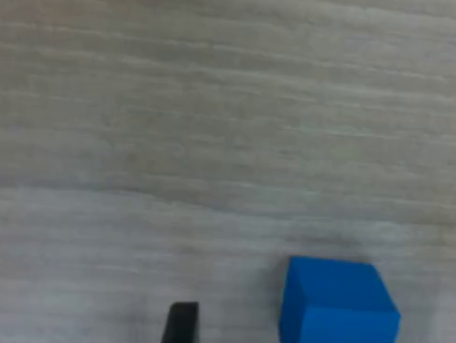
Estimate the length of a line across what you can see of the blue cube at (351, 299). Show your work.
Actual size: about 3.1 cm
Endpoints: (283, 299), (391, 299)
Size in the image = 391 - 283 = 108 px
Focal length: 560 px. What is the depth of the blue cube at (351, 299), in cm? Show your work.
Depth = focal length * actual size / size in the image = 560 * 3.1 / 108 = 16.1 cm
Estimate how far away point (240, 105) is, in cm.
15.2
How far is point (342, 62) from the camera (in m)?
0.151
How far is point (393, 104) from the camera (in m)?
0.155
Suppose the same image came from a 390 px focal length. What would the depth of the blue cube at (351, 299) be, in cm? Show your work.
Depth = focal length * actual size / size in the image = 390 * 3.1 / 108 = 11.2 cm
